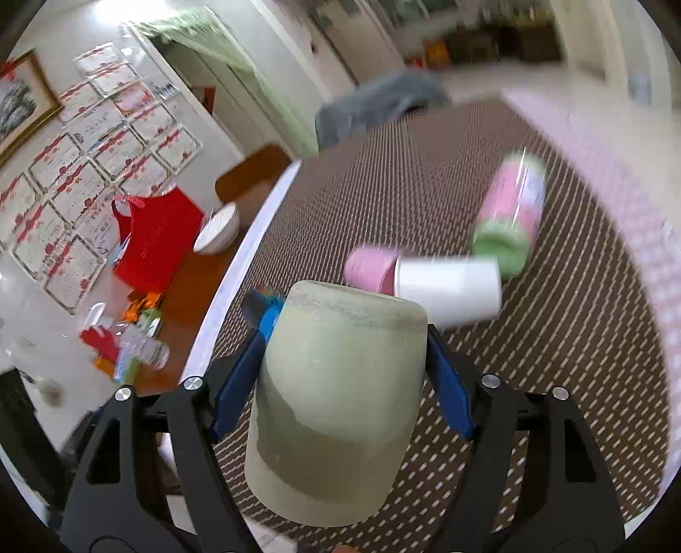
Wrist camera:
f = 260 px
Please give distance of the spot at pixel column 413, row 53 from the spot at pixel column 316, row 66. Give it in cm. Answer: 275.7
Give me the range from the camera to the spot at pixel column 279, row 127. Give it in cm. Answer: 214.9
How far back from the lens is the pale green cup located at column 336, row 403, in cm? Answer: 7.6
